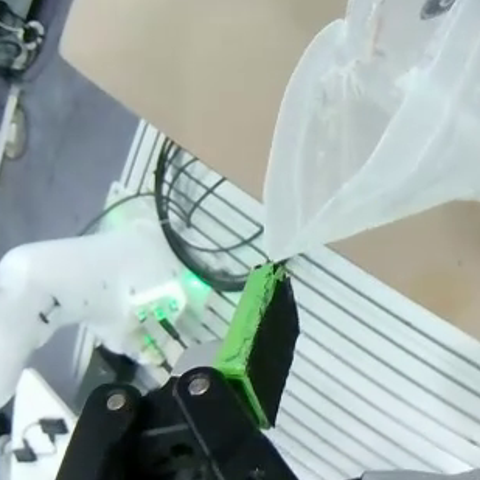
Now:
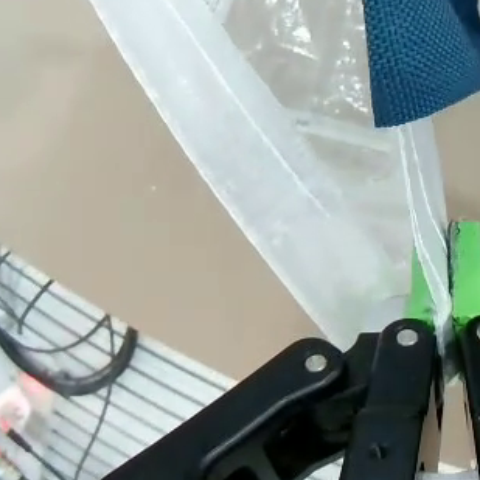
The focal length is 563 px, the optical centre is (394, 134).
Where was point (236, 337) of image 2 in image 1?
[370, 231]
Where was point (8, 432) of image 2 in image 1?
[161, 321]
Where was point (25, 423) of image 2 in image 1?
[179, 315]
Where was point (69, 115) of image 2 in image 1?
[249, 38]
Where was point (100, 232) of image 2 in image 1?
[266, 134]
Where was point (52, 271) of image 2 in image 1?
[222, 167]
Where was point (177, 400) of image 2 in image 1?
[320, 302]
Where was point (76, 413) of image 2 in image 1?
[228, 310]
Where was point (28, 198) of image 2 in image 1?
[209, 105]
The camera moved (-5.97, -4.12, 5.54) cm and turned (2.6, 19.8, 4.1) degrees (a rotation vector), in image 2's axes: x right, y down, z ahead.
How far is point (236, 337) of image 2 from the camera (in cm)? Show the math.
Same point in image 1: (370, 231)
Lens distortion: too large to triangulate
Depth by eye ≈ 40.4 cm
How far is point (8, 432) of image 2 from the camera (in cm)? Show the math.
Same point in image 1: (161, 321)
Lens distortion: too large to triangulate
Depth by eye ≈ 49.7 cm
